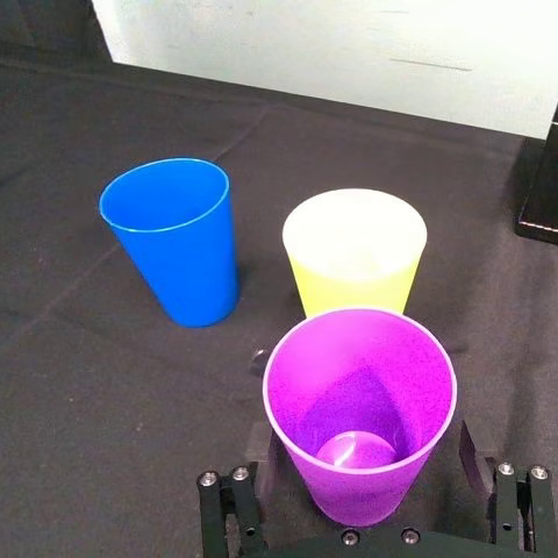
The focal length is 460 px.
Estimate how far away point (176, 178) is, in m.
0.256
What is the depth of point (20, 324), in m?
0.278
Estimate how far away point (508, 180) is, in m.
0.377
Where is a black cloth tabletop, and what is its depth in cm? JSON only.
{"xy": [68, 384], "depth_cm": 24.8}
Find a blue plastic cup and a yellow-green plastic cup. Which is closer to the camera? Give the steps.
Blue plastic cup: pixel (176, 240), depth ≈ 21.7 cm
Yellow-green plastic cup: pixel (356, 260), depth ≈ 24.6 cm
Compare the depths: 21.7 < 24.6
Closer to the camera: blue plastic cup
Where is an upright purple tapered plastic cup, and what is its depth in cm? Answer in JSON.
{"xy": [358, 407], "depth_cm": 20.8}
